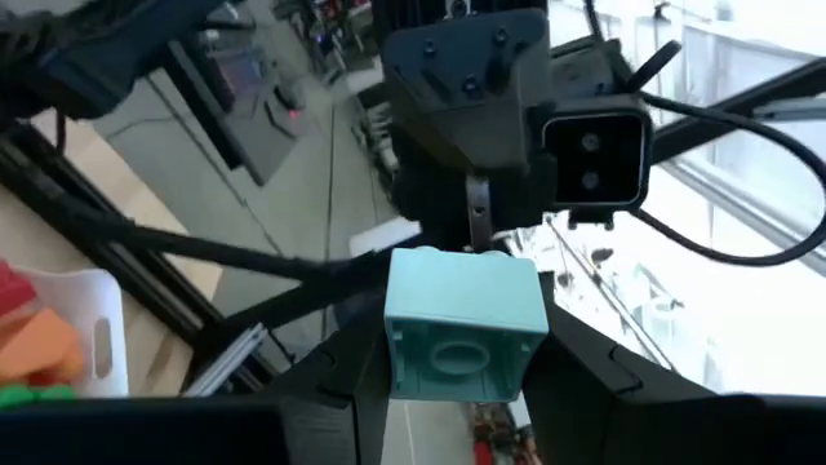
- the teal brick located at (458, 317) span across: 3.2 centimeters
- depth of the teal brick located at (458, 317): 8.0 centimeters
